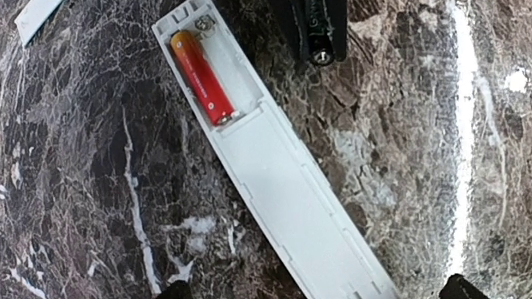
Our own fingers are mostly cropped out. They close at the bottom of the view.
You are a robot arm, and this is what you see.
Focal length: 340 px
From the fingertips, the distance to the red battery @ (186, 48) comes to 10.4 centimetres.
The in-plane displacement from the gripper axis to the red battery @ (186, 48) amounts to 5.3 centimetres to the left and 5.8 centimetres up.
